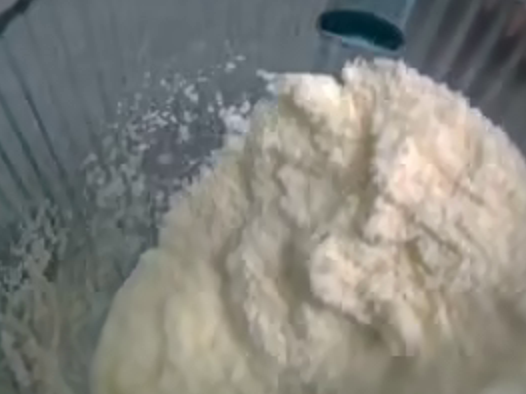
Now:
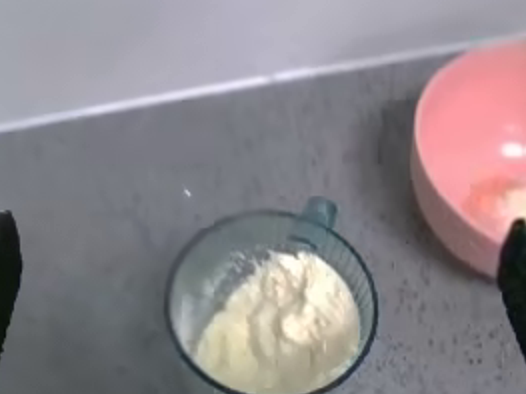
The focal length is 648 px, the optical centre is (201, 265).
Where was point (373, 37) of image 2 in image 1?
out of view
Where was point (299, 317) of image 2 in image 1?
[355, 244]
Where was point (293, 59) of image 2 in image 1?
out of view
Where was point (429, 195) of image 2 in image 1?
out of view
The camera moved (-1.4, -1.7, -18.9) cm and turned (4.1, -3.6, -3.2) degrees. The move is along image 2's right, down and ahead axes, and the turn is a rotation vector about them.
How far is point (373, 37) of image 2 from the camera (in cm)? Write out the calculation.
Same point in image 1: out of view, so can't triangulate
Depth by eye ≈ 44.7 cm
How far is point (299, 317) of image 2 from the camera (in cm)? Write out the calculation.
Same point in image 1: (355, 244)
Lens distortion: small
With the camera's turn undone = (355, 244) rotated by (-4.1, 3.6, 3.2) degrees = (398, 300)
Disparity in x = 398 - 299 = 99 px
Pixels from centre = 398 - 201 = 197 px
Depth = (focal length * move right - pixels from centre * move ahead) / disparity = (648 * (-1.4) - 197 * (-18.9)) / 99 = (-907.2 - (-3723.3)) / 99 = 2816.1 / 99 = 28.4 cm
